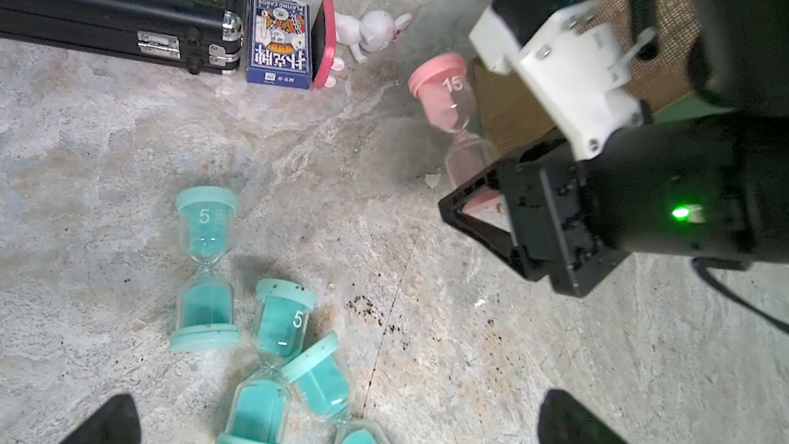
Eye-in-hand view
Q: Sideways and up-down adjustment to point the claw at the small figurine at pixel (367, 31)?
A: Right: 0.030 m / up: 0.030 m
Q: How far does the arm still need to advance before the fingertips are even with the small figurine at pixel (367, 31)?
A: Roughly 0.351 m
